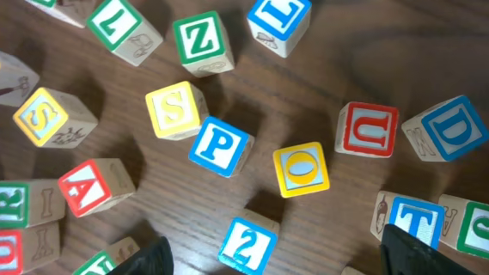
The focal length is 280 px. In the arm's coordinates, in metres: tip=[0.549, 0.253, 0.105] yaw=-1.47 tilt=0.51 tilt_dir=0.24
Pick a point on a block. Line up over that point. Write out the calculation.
Block: pixel (445, 131)
Where the gripper would land: (279, 214)
Error right in the picture ≈ 0.098 m
Error up in the picture ≈ 0.053 m
Picture right, in the arm's axes = (cos(yaw), sin(yaw)) = (cos(-1.47), sin(-1.47)) = (0.101, -0.995)
Picture up, in the arm's axes = (-sin(yaw), cos(yaw)) = (0.995, 0.101)
Move = error right × picture right + error up × picture up = 0.098 × (0.101, -0.995) + 0.053 × (0.995, 0.101) = (0.063, -0.092) m
New position = tip + move = (0.549, 0.253) + (0.063, -0.092) = (0.612, 0.161) m
Distance to move = √(0.063² + (-0.092)²) = 0.112 m
Lined up already (within 0.02 m)? 0.112 ≥ 0.02, so no
